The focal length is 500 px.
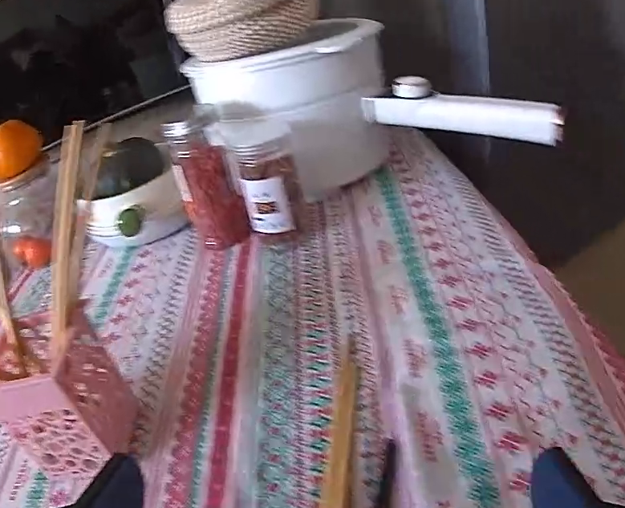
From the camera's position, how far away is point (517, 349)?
1.067 ft

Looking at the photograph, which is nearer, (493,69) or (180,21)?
(180,21)

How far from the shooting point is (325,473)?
272 millimetres

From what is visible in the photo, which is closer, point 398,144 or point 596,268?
point 398,144

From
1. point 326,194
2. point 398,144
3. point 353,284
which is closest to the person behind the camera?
point 353,284

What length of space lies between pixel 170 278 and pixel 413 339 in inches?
10.70

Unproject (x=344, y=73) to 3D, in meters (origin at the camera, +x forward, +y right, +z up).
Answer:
(0.503, 0.032, 0.194)

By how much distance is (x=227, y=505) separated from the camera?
0.268 m

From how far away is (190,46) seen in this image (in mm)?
504

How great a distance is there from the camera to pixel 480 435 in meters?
0.273

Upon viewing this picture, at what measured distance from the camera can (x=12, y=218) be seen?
1.870 feet

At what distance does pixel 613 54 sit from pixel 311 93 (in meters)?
0.600

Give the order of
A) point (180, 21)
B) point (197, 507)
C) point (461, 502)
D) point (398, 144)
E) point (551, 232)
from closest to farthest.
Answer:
point (461, 502) → point (197, 507) → point (180, 21) → point (398, 144) → point (551, 232)

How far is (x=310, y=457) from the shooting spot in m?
0.289

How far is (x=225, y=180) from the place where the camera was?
19.74 inches

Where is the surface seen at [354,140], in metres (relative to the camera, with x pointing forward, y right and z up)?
(0.549, 0.046, 0.129)

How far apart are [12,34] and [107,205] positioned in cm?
32.3

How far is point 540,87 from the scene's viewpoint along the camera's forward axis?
0.644 meters

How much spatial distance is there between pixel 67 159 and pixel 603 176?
0.908 meters

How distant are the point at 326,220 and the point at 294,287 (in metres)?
0.118

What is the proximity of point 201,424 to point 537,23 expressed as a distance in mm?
651

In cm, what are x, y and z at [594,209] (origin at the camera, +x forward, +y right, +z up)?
(85.9, 54.9, 10.4)

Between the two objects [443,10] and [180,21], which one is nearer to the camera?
[180,21]
